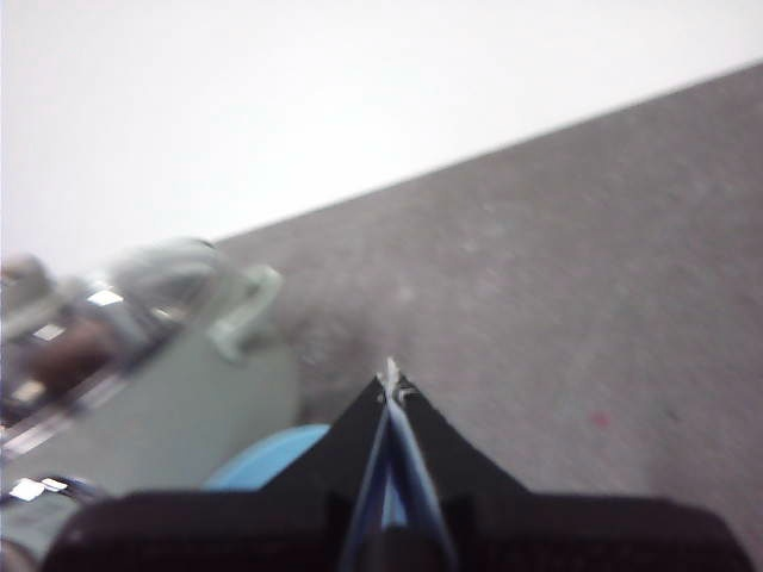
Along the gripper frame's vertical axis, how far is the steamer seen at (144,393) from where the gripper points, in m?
down by 0.085
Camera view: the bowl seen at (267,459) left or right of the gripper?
left
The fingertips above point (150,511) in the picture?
yes
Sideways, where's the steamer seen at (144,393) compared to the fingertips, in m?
left by 0.130
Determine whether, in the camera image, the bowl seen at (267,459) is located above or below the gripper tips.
below
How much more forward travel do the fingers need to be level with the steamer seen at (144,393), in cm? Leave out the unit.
13.1
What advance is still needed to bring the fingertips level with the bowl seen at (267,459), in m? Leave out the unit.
0.144
